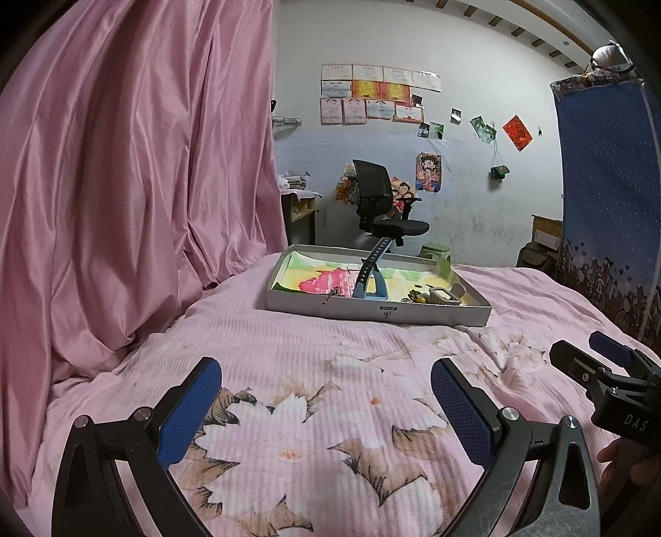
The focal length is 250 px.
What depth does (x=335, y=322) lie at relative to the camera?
1.064 feet

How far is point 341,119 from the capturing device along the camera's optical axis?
6.399 feet

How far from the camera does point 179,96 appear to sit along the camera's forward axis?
45.5cm

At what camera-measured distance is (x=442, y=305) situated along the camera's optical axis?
335 millimetres

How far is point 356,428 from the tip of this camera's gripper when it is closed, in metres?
0.067

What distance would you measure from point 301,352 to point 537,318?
0.444 m

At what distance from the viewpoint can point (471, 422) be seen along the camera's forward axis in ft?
0.219

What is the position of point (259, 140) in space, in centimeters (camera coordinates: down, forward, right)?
(-71.7, 105.7, -32.7)

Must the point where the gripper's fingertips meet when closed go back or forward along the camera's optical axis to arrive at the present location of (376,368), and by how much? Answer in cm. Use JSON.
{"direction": "forward", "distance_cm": 7.6}

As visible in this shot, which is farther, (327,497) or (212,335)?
(212,335)

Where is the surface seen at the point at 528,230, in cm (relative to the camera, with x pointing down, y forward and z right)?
(-62.7, 208.2, 220.5)

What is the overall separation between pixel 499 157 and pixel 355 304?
8.758 ft

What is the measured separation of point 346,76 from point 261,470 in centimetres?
268.4

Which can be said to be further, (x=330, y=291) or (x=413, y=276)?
(x=413, y=276)

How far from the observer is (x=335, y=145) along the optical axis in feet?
6.713

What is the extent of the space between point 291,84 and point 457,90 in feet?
5.374

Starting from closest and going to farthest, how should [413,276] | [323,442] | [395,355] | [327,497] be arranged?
[327,497] < [323,442] < [395,355] < [413,276]

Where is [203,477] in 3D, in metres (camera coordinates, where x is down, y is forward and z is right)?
(0.115, 0.108, -0.075)

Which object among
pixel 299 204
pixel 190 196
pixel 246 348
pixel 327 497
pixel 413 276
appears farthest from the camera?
pixel 299 204

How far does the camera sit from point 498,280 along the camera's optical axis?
0.569 m

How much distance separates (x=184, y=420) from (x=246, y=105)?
4.614ft

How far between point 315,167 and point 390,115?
0.880 m

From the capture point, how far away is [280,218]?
1.097 metres

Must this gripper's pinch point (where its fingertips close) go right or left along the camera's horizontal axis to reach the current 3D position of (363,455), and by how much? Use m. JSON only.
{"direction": "right", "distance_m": 0.023}

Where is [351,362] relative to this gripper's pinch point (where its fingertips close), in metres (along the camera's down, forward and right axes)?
(0.029, 0.081, 0.022)

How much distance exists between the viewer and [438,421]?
0.494 feet

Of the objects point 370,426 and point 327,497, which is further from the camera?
point 370,426
